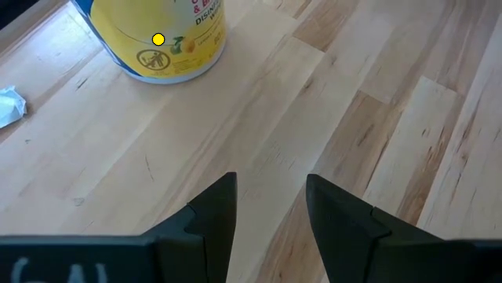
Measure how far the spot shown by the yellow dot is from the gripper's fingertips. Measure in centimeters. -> Something like 13.4 centimeters.
